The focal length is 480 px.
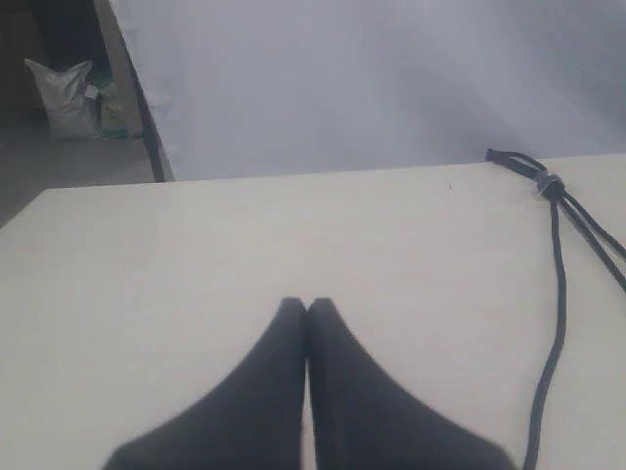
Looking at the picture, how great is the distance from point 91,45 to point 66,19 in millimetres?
136

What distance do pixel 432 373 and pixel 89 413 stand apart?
0.24 metres

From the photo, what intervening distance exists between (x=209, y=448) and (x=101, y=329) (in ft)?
1.33

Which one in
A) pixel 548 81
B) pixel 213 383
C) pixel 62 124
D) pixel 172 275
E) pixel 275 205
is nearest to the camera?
pixel 213 383

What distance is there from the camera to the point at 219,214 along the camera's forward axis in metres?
0.58

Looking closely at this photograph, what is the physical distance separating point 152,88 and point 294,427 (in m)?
0.73

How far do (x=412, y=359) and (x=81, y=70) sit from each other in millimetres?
2178

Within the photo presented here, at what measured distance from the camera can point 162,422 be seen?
33.0cm

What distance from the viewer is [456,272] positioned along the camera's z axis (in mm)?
453

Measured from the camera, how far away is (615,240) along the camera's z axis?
463mm

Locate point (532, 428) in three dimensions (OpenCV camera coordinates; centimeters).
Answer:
(14.2, 13.8, 31.3)

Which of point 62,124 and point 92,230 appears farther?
point 62,124

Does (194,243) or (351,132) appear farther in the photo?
(351,132)

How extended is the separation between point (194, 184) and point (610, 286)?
0.49 m

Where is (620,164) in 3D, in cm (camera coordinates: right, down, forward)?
(38.1, -6.0, 60.0)

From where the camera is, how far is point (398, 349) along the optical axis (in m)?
0.38

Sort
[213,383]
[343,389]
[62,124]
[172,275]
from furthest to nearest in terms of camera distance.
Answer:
1. [62,124]
2. [172,275]
3. [213,383]
4. [343,389]

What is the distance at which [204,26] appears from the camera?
0.68 m

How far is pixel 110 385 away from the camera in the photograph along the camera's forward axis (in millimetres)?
361

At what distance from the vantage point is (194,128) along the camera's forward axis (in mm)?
756

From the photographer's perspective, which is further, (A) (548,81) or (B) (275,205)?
(A) (548,81)

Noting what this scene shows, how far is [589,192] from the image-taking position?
0.55m

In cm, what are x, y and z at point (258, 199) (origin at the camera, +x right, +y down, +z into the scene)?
(-6.7, -1.8, 60.8)
